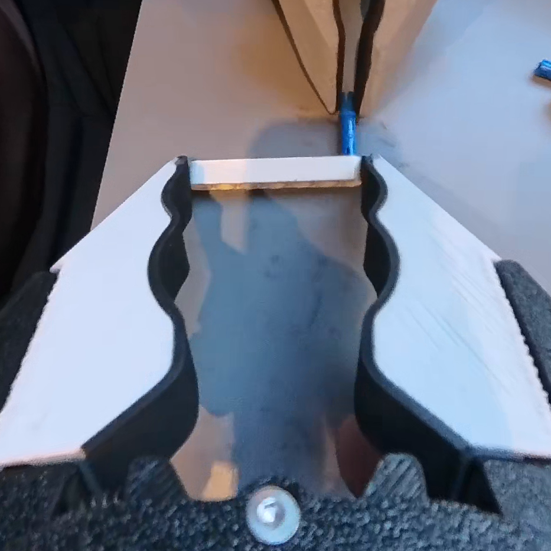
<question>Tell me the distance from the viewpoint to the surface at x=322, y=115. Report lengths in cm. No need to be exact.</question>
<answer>15 cm</answer>
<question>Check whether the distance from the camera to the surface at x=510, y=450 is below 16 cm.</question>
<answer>Yes</answer>
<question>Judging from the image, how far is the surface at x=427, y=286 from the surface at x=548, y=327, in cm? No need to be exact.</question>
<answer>2 cm</answer>
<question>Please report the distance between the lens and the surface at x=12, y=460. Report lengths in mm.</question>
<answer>65 mm</answer>
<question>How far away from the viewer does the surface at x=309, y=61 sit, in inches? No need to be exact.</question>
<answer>5 in</answer>
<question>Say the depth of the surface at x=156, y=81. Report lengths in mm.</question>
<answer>159 mm</answer>
